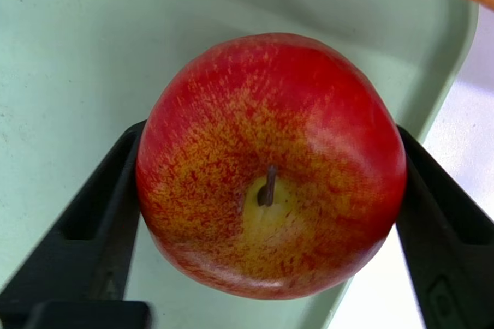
1. What's the depth of the tray in this frame? Roughly is fine.
147 mm.
2. What's the actual width across the round red-and-yellow apple? Roughly is fine.
63 mm.
